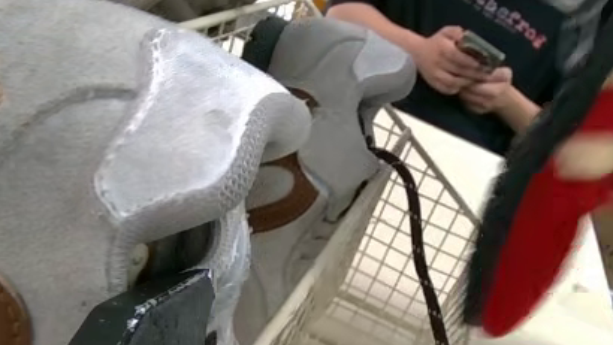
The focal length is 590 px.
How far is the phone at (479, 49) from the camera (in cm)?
98.8
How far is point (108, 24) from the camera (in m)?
0.099
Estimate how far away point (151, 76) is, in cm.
9.6
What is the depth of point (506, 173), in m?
0.185
